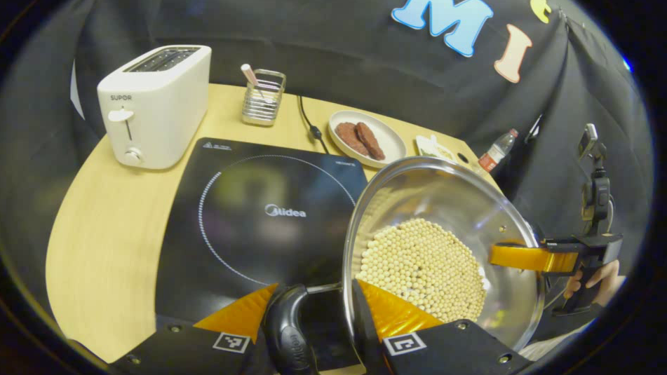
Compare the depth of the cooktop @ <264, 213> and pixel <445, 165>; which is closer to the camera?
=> Looks like pixel <445, 165>.
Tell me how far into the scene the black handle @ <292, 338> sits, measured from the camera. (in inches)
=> Somewhere near 3 inches.
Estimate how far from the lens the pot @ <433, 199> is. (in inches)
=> Maybe 10 inches.
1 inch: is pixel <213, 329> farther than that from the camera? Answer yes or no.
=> Yes
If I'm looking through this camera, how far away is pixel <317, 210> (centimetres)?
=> Depth: 31 centimetres.
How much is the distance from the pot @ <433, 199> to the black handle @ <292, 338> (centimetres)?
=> They're about 23 centimetres apart.
